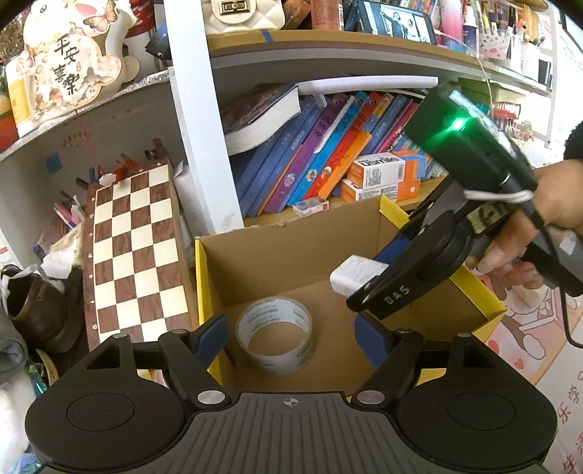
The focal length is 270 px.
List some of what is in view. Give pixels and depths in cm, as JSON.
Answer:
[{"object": "charger", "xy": [355, 276], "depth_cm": 25.1}, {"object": "chessboard", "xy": [135, 251], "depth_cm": 30.0}, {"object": "white post", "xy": [197, 119], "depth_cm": 26.1}]

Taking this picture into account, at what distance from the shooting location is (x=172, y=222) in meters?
0.318

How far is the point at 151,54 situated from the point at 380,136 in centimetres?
40.1

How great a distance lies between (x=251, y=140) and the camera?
338 mm

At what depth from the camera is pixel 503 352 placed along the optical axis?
0.820ft

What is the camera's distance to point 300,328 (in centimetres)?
32.2

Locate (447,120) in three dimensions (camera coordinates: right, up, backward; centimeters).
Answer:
(7.1, 6.0, -9.9)

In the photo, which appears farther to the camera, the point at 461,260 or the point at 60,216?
the point at 60,216

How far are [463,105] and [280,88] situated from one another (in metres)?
0.314

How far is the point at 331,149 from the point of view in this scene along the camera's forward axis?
1.412ft

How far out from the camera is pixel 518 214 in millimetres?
109

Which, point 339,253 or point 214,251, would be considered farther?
point 339,253

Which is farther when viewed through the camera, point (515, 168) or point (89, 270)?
point (89, 270)

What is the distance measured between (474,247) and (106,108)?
659mm

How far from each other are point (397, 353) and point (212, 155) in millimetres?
286

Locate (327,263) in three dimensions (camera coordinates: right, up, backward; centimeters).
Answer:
(4.7, -1.6, -36.9)

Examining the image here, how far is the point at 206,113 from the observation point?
260mm

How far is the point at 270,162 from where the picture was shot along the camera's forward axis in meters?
0.416
